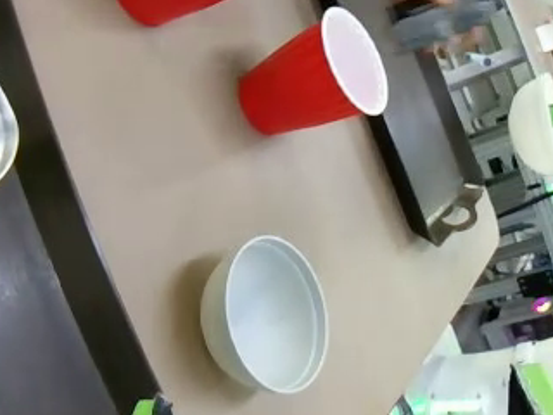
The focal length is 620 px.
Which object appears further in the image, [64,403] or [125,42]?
[125,42]

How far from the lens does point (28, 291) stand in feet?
1.09

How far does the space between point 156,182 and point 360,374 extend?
0.993 feet

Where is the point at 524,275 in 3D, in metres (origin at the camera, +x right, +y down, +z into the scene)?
(1.368, 0.388, 3.251)

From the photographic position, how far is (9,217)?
1.085 feet

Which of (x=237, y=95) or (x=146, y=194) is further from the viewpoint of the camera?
(x=237, y=95)

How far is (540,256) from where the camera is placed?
10.194ft

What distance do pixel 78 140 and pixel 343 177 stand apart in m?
0.34

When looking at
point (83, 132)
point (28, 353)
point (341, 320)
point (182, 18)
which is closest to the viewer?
point (28, 353)

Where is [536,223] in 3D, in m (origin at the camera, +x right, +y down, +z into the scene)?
(1.258, 0.087, 2.841)

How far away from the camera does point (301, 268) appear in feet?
1.66

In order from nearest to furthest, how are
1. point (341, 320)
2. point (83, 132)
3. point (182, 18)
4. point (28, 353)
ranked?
point (28, 353) < point (83, 132) < point (182, 18) < point (341, 320)

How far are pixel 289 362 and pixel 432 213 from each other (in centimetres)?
43.3

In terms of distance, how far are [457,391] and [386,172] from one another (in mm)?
492

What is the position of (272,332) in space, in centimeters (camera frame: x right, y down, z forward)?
(-0.4, 10.2, 50.2)

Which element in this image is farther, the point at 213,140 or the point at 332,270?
the point at 332,270

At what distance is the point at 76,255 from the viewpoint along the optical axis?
1.155 feet

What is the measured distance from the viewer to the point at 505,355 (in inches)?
41.47

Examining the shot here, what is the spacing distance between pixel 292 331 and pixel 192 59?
0.24 metres

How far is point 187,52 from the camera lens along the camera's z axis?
1.624 feet

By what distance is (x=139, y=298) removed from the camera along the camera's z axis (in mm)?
403

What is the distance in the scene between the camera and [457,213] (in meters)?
0.94

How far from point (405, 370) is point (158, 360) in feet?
1.25
